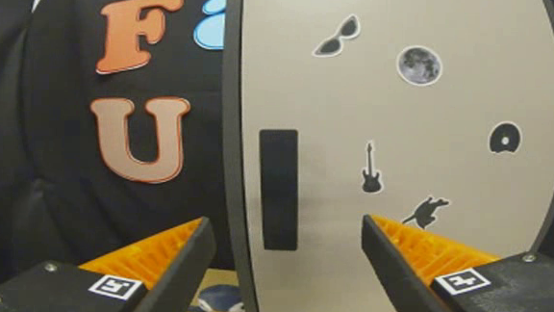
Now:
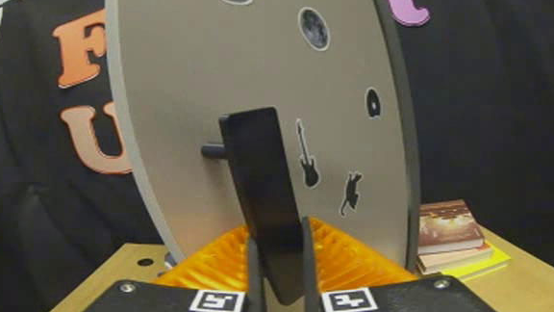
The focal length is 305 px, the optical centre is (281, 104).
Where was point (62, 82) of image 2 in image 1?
[102, 67]
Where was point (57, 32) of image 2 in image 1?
[106, 9]
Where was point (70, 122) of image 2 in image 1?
[100, 115]
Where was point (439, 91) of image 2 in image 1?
hidden
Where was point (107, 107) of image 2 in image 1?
[150, 104]
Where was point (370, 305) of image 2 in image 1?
on the gripper
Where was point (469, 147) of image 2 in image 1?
hidden
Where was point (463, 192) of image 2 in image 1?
hidden
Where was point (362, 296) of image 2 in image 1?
on the gripper
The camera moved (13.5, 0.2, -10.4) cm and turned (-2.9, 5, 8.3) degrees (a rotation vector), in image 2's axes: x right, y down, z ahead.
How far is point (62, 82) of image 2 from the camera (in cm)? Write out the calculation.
Match in image 1: (102, 67)
Lens distortion: too large to triangulate
Estimated depth ≈ 90.2 cm
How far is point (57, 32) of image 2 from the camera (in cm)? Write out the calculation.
Match in image 1: (106, 9)
Lens distortion: too large to triangulate
Estimated depth ≈ 91.2 cm
